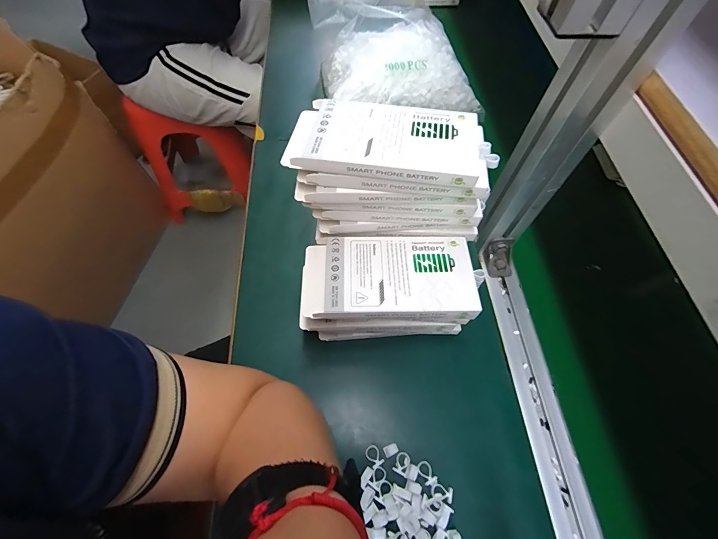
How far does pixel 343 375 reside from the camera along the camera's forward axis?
1.218 ft

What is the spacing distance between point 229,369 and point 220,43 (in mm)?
966

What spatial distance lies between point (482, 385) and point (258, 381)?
223mm

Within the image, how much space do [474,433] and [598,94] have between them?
0.993ft

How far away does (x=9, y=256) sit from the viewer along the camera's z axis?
678mm

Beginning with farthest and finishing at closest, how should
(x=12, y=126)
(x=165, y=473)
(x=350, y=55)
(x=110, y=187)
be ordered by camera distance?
(x=110, y=187), (x=12, y=126), (x=350, y=55), (x=165, y=473)

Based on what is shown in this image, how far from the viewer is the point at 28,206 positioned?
0.690 meters

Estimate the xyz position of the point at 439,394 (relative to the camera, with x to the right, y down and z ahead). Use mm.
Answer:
(85, 131, 350)

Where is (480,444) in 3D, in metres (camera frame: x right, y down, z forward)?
(0.116, 0.168, 0.318)

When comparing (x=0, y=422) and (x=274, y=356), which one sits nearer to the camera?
(x=0, y=422)

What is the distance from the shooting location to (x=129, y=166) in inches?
40.97

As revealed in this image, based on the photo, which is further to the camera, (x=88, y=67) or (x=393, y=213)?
(x=88, y=67)

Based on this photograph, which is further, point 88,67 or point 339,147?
point 88,67

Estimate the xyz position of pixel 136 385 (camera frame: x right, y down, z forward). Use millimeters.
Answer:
(-123, 64, 183)

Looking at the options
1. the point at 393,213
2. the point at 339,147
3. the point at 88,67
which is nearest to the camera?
the point at 339,147

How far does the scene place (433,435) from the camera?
333mm

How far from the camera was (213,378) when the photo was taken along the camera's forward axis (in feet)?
0.804

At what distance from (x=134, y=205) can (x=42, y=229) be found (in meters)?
0.344

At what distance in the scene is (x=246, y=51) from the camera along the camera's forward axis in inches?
39.38

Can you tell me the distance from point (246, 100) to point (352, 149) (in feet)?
2.096

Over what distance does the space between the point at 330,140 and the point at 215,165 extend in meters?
1.315

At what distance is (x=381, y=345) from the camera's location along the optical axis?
1.226 feet

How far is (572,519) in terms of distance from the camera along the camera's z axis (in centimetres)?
29.8
